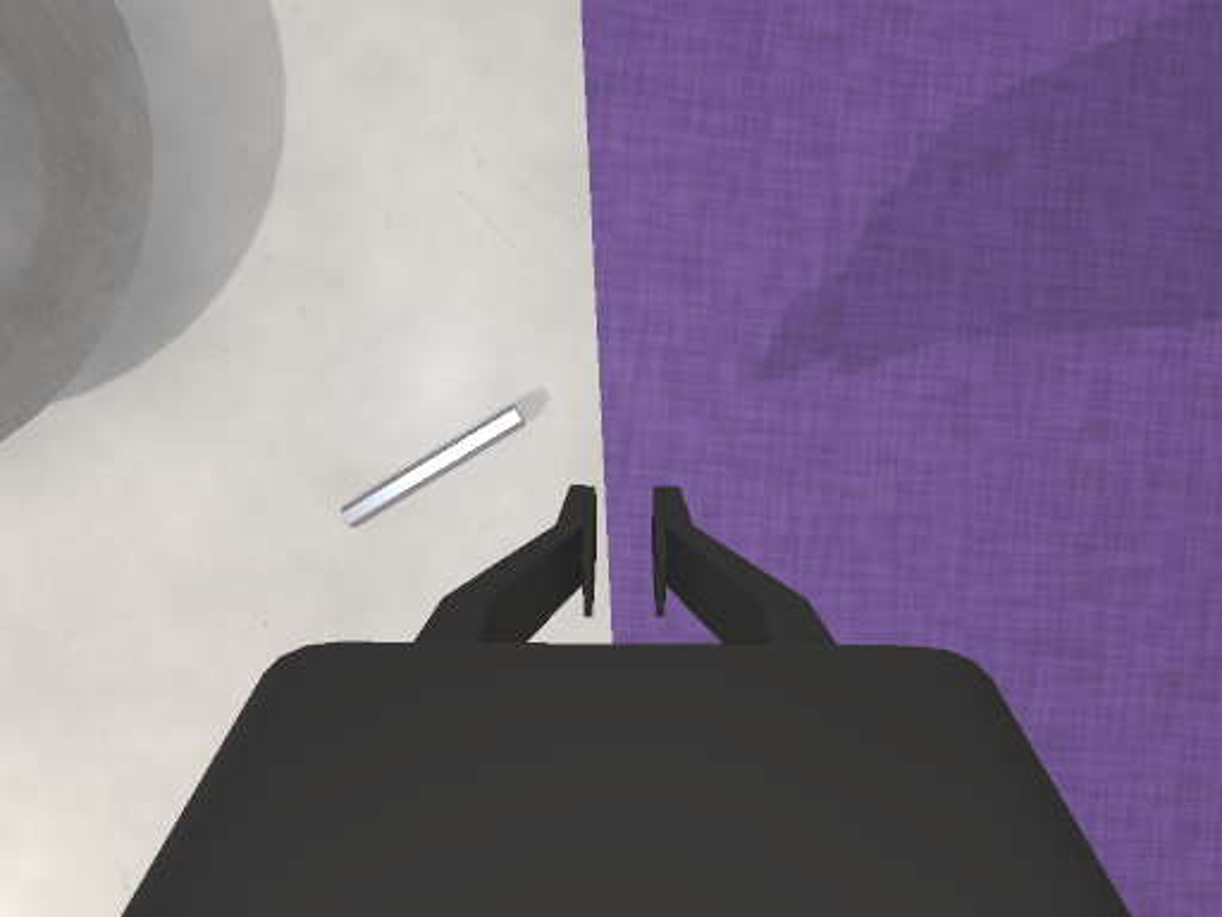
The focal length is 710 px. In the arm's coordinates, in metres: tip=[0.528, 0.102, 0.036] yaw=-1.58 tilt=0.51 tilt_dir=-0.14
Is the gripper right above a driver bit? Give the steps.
Driver bit: pixel (433, 466)
Where the gripper would land: (613, 501)
Gap right in the image ≈ -0.053 m
Gap up in the image ≈ 0.011 m
Image right, in the arm's axes = (cos(yaw), sin(yaw)) = (cos(-1.58), sin(-1.58)) = (-0.009, -1.000)
Image up, in the arm's axes = (-sin(yaw), cos(yaw)) = (1.000, -0.009)
Move = gap right * image right + gap up * image up = -0.053 * (-0.009, -1.000) + 0.011 * (1.000, -0.009) = (0.011, 0.053) m
Target = tip + move = (0.528, 0.102) + (0.011, 0.053) = (0.539, 0.155) m
Distance to move = sqrt(0.011^2 + 0.053^2) = 0.054 m
Lined up (within 0.02 m)? 0.054 >= 0.02, so no
